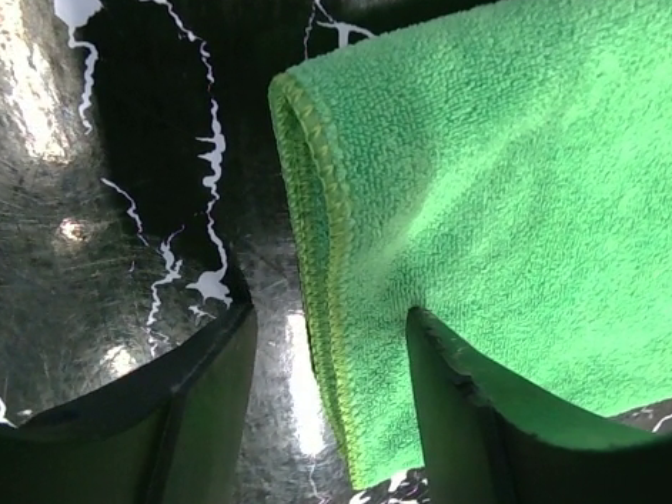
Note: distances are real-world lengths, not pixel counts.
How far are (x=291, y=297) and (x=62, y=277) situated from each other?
0.057 metres

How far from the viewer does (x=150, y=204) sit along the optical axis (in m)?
0.127

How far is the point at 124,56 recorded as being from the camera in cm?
10.8

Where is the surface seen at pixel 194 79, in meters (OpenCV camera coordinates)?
(-0.029, -0.036, 0.114)

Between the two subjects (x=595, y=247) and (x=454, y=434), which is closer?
(x=454, y=434)

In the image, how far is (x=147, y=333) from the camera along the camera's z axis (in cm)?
14.7

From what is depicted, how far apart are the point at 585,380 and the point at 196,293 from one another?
4.76 inches

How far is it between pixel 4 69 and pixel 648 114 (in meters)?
0.134

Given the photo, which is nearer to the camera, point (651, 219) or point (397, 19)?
point (397, 19)

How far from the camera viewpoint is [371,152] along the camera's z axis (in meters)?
0.100

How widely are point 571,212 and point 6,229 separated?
131 mm

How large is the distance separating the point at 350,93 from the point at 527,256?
67 millimetres

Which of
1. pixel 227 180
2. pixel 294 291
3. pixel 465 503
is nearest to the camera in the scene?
pixel 465 503

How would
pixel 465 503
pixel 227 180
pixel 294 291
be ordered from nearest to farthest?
pixel 465 503
pixel 227 180
pixel 294 291

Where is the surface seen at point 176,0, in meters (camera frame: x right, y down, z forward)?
(-0.030, -0.048, 0.105)

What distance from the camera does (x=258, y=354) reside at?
161mm

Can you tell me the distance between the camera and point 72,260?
0.129 m

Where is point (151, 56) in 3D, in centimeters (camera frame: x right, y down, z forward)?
(-3.6, -3.9, 11.0)

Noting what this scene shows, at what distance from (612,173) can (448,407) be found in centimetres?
7.5

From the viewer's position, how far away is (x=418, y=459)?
17.4cm

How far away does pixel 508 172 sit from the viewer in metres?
0.122

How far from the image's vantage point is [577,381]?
0.563 ft

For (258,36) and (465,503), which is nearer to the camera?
(465,503)
